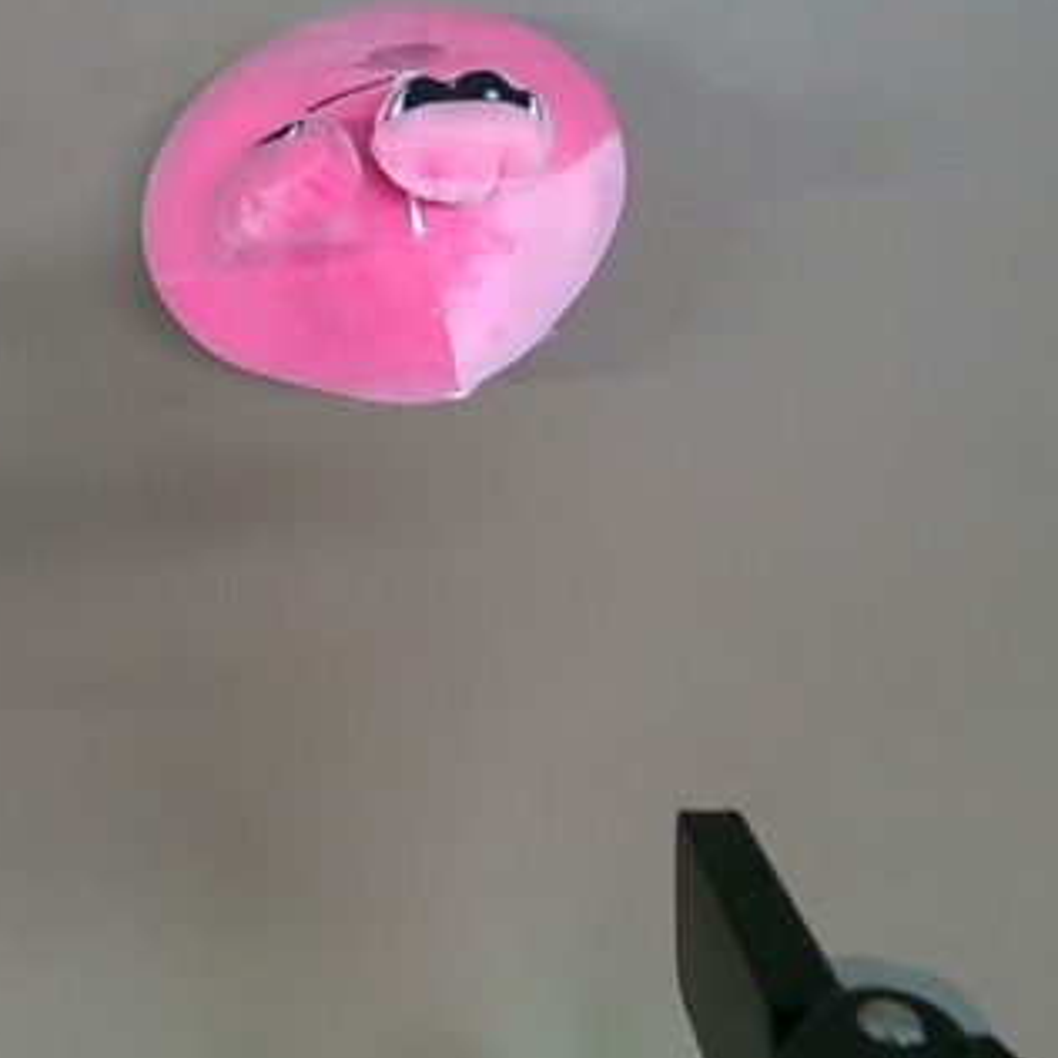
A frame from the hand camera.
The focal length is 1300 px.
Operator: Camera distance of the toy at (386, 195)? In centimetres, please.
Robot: 42.3
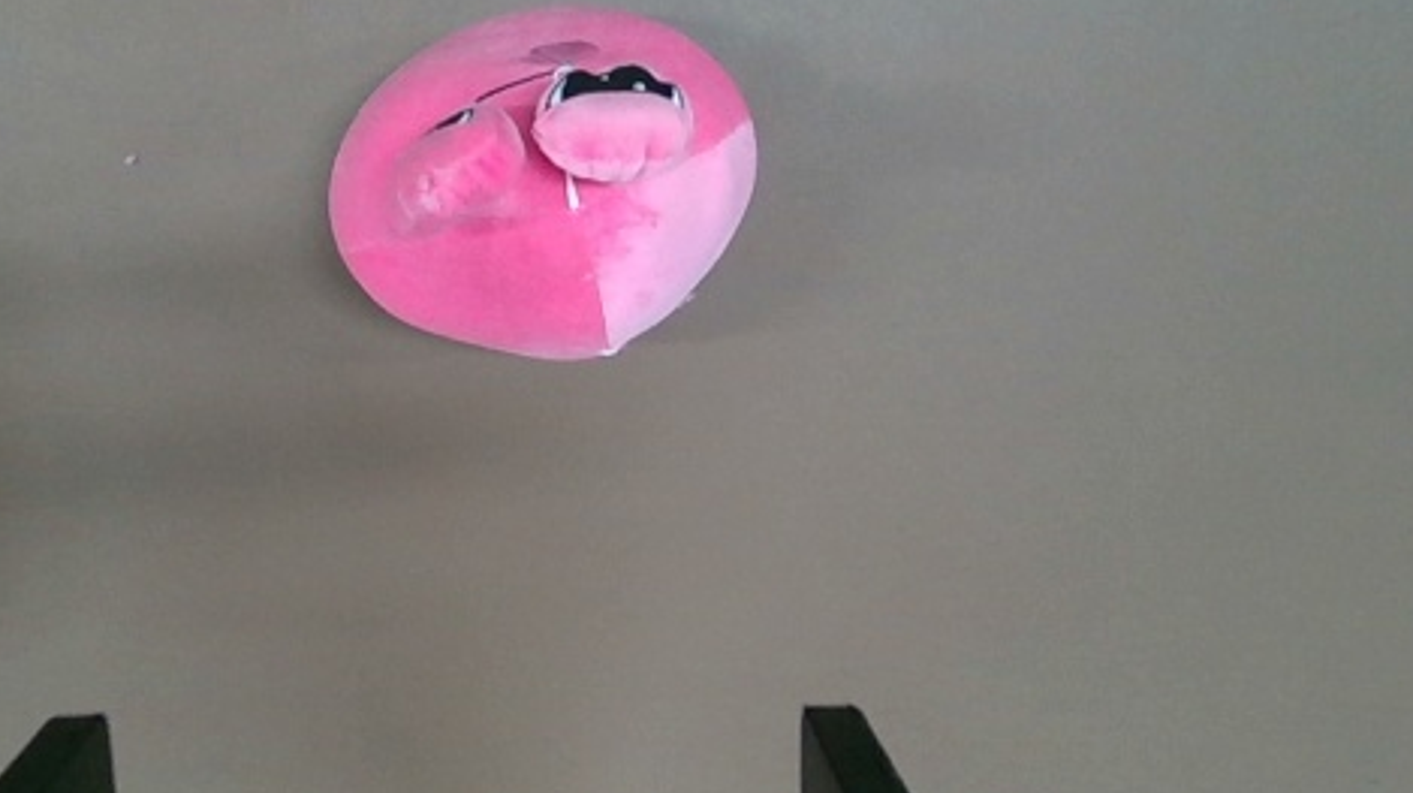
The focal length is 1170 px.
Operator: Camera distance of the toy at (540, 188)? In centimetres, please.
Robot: 43.3
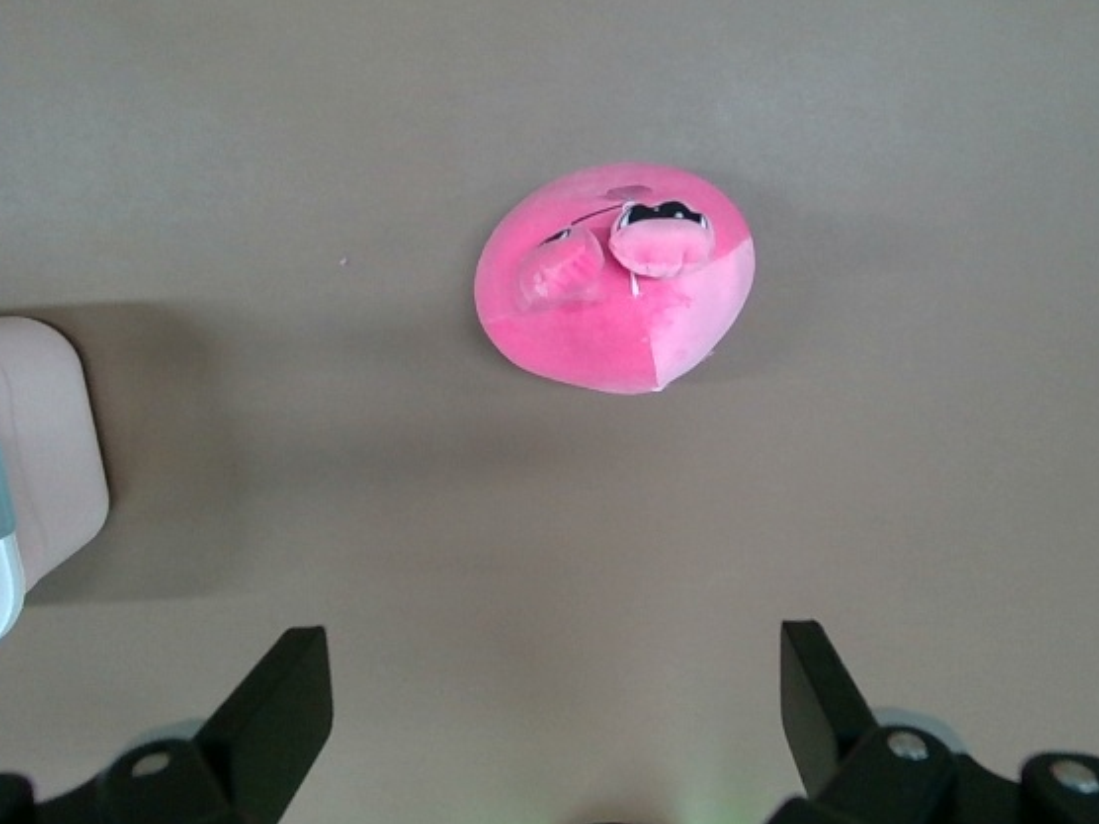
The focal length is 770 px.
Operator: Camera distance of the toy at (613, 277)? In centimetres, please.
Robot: 43.3
